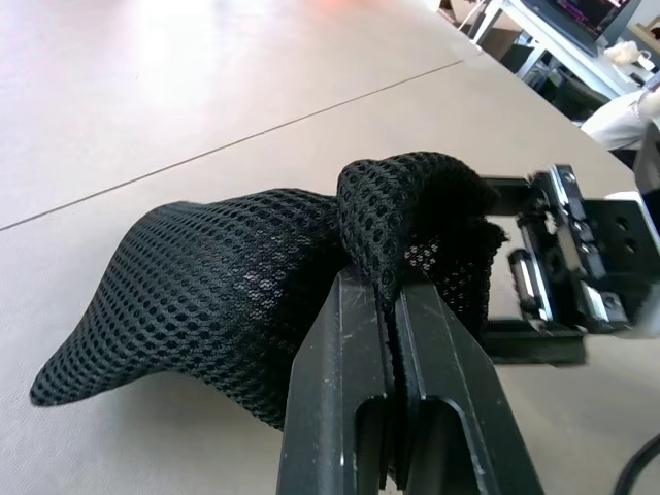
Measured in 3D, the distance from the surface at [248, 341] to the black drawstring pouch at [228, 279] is 1.4 cm.
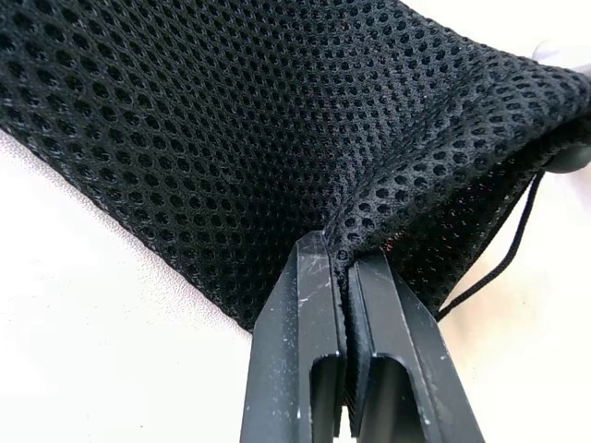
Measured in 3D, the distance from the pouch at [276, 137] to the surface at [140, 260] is 5.3 cm.
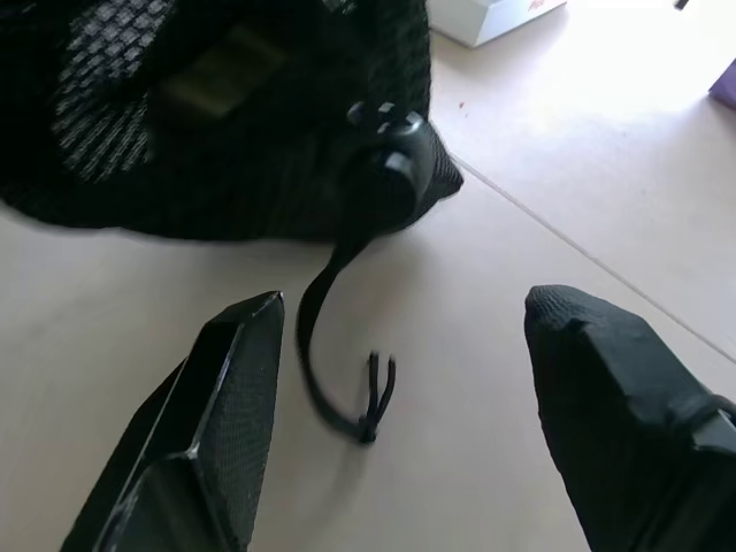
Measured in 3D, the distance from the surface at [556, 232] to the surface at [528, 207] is 1.8 cm.
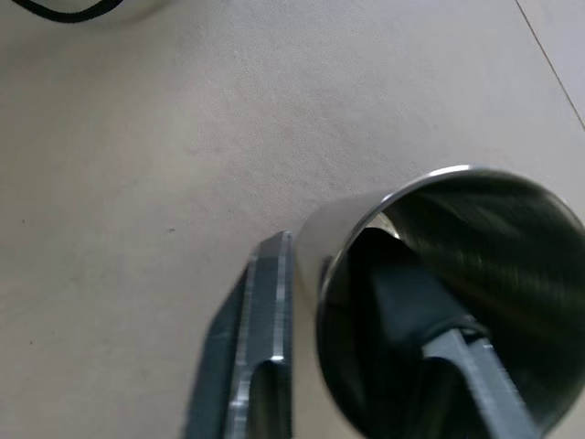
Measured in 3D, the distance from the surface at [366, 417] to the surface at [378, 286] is 2.3 cm.
